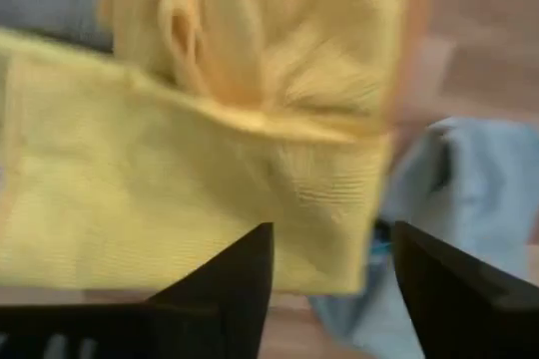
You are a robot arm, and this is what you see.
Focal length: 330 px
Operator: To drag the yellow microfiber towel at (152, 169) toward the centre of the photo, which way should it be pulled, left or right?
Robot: Right
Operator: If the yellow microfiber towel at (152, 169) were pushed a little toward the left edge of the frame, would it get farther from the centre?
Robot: Yes
